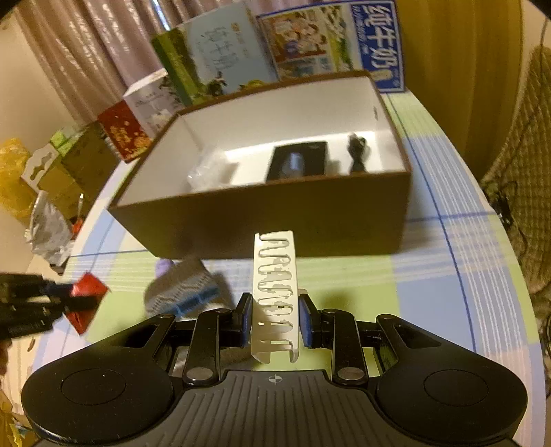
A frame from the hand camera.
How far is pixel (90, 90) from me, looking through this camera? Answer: 1.231 m
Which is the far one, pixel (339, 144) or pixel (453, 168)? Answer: Pixel (339, 144)
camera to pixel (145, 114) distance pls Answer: 0.512 m
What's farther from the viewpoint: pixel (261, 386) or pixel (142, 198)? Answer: Pixel (142, 198)
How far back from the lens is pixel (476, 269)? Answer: 0.222 m
